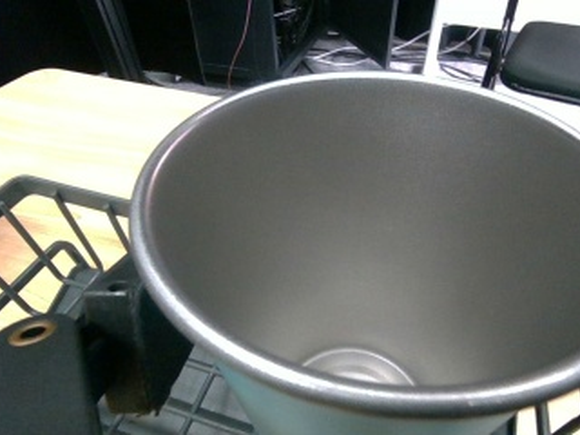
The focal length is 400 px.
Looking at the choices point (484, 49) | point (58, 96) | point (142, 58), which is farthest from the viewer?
point (484, 49)

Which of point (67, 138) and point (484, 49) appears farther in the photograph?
point (484, 49)

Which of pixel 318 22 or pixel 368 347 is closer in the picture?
pixel 368 347

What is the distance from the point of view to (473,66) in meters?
1.72

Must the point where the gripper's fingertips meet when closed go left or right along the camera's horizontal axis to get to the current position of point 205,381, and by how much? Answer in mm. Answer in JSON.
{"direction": "left", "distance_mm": 56}

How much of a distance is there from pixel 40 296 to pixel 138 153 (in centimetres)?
15.3

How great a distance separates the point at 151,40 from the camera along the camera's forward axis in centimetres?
137.3

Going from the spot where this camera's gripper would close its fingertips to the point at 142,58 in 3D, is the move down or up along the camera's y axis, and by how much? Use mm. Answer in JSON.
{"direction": "up", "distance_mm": 559}

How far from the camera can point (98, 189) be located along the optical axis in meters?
0.34

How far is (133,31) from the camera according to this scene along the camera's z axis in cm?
134.9

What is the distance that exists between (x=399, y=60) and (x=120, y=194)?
172.9 centimetres

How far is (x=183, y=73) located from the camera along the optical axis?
1.46m

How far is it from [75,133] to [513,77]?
0.84 meters

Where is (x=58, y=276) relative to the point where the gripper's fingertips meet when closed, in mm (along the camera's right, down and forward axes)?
(-134, 23, 96)

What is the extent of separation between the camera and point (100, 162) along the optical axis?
36.4cm

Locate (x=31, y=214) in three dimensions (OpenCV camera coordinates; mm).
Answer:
(-196, -2, 318)

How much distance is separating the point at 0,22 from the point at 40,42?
0.352 feet

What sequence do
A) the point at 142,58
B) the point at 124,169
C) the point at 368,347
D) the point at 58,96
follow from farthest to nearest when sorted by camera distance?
the point at 142,58, the point at 58,96, the point at 124,169, the point at 368,347

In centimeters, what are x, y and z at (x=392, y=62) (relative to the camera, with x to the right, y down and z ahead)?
(47.2, -71.3, 177.1)

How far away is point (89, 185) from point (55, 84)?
214mm

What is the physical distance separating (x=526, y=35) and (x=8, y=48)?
1329 millimetres

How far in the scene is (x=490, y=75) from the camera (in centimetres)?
90.1

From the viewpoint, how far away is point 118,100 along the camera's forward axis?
442 mm

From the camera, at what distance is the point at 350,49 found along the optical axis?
1917 millimetres

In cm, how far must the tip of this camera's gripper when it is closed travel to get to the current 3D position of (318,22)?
196.1

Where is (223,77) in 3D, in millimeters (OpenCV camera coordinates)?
(-242, -522, 1489)

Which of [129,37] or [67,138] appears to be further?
[129,37]
